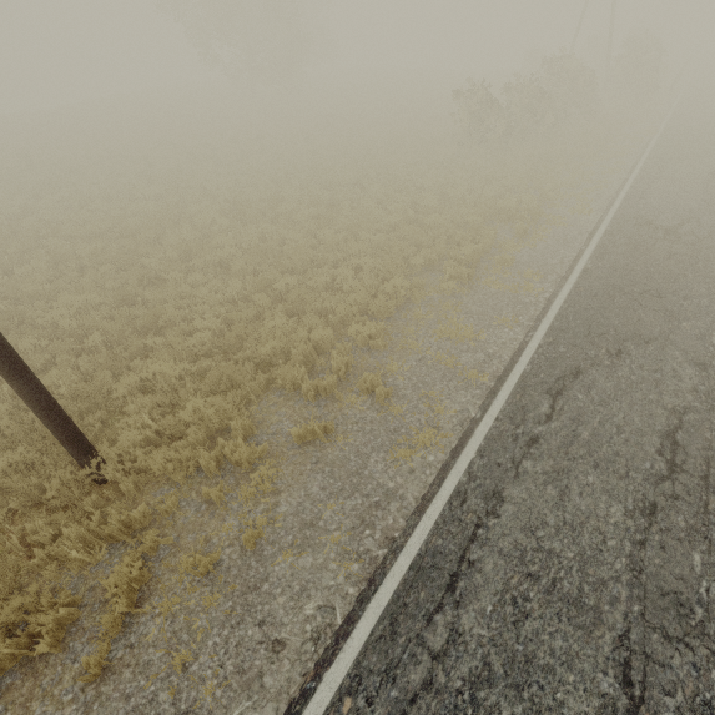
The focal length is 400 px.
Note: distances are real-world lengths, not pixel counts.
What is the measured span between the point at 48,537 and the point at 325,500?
12.3ft

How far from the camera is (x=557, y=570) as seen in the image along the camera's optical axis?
4433 millimetres

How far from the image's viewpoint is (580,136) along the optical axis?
759 inches

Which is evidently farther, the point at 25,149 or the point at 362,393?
the point at 25,149

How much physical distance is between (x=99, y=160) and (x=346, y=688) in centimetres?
2557

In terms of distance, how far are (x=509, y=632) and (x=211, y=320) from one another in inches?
319

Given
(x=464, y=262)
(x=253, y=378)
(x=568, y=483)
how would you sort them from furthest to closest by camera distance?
(x=464, y=262)
(x=253, y=378)
(x=568, y=483)

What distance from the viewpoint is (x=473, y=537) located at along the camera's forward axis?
486 cm

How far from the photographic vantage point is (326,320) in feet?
30.8

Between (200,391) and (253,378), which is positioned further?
(253,378)

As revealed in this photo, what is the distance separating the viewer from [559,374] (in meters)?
7.01

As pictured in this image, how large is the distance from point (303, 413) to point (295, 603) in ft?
10.0

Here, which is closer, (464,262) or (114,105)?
(464,262)

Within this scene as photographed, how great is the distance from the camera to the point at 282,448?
21.1 feet

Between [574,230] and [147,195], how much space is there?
16.0 metres

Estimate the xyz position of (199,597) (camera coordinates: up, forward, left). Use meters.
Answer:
(-2.89, 4.76, 1.90)

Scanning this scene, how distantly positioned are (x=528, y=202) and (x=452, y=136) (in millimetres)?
8831

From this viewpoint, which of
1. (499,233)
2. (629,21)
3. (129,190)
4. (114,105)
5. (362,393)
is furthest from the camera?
(629,21)

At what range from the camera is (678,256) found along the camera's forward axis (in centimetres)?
998

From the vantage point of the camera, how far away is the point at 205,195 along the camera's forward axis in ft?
51.9

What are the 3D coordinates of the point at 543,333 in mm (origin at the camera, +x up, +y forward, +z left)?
(470, 8033, -3800)

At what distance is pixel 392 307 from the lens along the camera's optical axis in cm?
887
